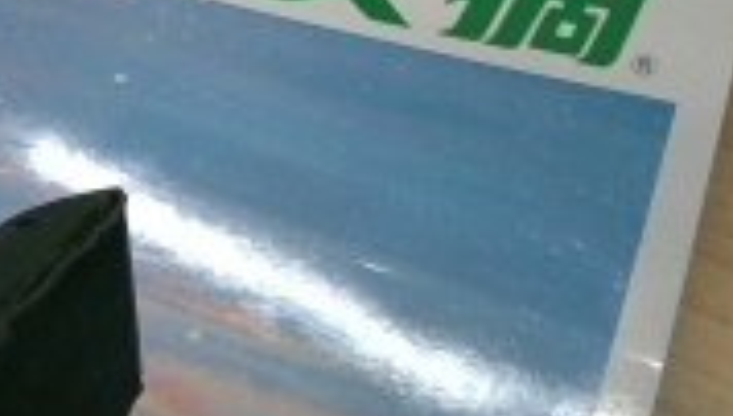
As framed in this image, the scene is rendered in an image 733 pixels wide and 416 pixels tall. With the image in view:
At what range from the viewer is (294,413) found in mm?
123

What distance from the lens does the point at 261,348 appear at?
12.8 centimetres

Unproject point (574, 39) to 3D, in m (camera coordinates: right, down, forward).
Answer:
(0.034, -0.028, 0.144)

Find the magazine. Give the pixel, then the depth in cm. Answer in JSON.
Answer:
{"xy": [236, 195], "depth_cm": 14.0}

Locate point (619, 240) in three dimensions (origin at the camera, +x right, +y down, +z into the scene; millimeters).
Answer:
(37, 5, 127)

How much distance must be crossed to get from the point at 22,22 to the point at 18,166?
3.1cm

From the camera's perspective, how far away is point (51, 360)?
0.247 ft

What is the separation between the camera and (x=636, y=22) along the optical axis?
14.3 cm

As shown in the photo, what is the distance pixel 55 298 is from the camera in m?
0.076

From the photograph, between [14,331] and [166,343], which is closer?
[14,331]

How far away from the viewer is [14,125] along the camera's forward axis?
0.153m

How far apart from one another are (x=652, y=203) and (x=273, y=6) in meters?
0.073

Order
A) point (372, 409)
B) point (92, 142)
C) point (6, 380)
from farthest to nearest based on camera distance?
point (92, 142) > point (372, 409) > point (6, 380)

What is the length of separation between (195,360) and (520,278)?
47mm

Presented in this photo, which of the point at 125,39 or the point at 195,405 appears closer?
the point at 195,405

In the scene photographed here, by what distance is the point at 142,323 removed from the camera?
13.3cm

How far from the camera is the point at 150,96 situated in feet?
0.497

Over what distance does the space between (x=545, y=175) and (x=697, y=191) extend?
0.073ft
